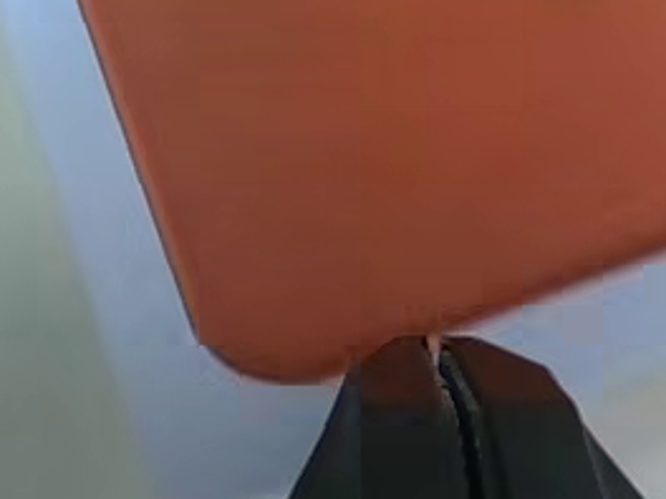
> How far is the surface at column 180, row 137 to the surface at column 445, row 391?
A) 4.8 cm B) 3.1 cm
A)
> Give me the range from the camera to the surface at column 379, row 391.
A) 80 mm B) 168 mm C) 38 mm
A)
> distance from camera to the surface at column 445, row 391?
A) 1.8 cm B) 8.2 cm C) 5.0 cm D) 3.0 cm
B)
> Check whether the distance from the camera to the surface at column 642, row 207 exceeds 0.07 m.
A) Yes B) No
A)
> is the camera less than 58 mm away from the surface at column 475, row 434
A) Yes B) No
B)
